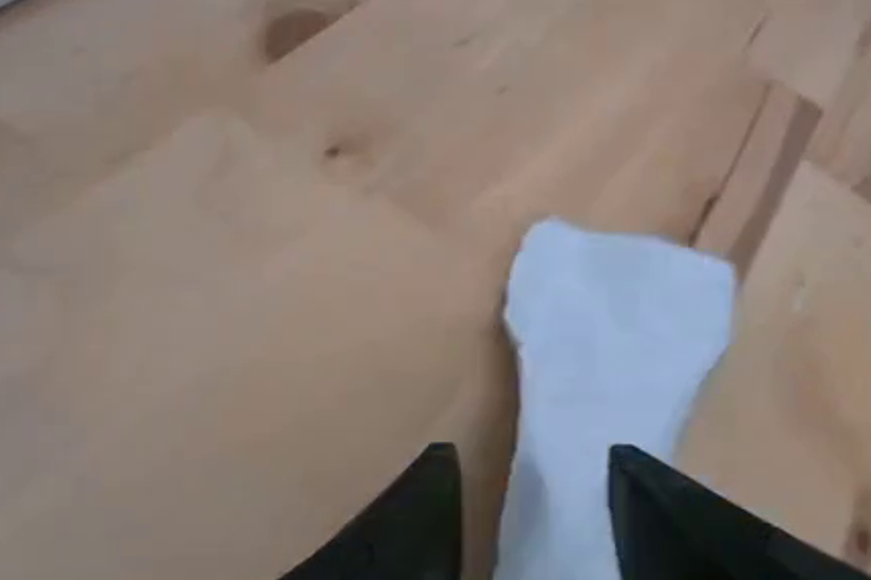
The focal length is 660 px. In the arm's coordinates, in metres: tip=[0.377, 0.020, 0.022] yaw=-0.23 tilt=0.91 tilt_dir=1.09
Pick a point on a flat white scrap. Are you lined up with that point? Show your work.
Flat white scrap: at (610, 374)
Going straight down, the gripper lands at: (507, 504)
Error right in the image ~ 0.022 m
Error up in the image ~ 0.030 m
Image right, in the arm's axes = (cos(yaw), sin(yaw)) = (cos(-0.23), sin(-0.23)) = (0.974, -0.228)
Image up, in the arm's axes = (-sin(yaw), cos(yaw)) = (0.228, 0.974)
Move = error right * image right + error up * image up = 0.022 * (0.974, -0.228) + 0.030 * (0.228, 0.974) = (0.028, 0.024) m
Goal = tip + move = (0.377, 0.020) + (0.028, 0.024) = (0.405, 0.044) m
Length of the move = sqrt(0.028**2 + 0.024**2) = 0.037 m
Lined up (within 0.02 m)? 0.037 >= 0.02, so no
